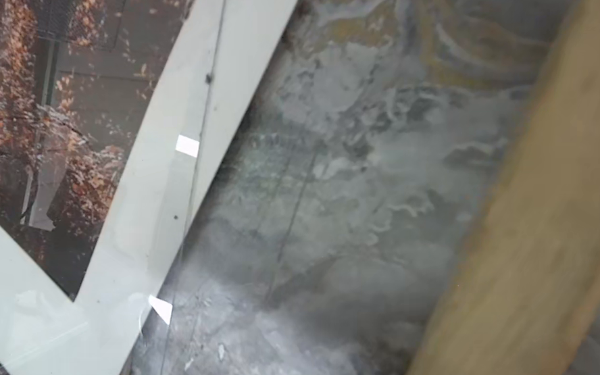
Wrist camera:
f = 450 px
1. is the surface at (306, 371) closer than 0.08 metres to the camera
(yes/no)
no
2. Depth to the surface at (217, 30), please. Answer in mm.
114 millimetres
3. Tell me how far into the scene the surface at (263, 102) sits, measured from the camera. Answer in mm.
113 millimetres
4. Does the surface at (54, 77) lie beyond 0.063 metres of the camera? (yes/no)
yes
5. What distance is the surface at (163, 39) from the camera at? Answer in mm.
118 millimetres
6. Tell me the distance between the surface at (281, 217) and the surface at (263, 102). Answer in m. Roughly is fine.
0.03 metres
